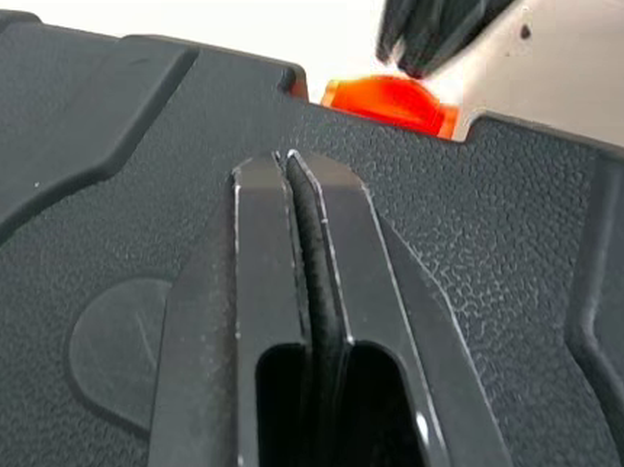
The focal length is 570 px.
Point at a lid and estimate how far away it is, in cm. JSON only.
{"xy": [50, 283], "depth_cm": 10.6}
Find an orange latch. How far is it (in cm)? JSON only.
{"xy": [388, 102], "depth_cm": 12.9}
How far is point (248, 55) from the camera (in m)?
0.141
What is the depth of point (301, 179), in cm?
8.2
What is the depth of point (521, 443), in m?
0.083
